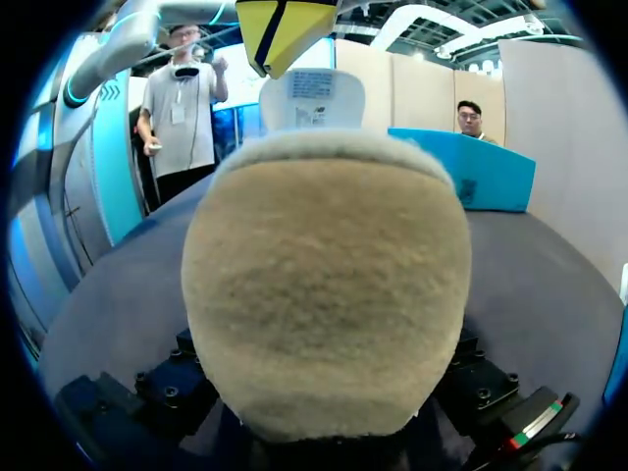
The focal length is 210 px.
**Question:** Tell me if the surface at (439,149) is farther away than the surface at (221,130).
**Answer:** No.

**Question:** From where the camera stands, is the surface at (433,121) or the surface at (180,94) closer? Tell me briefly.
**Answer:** Closer: the surface at (180,94)

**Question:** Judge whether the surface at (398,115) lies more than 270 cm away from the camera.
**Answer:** No.

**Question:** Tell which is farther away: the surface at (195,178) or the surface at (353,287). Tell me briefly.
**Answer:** The surface at (195,178).

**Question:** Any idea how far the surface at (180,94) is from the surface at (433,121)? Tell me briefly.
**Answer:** Around 237.6 cm.

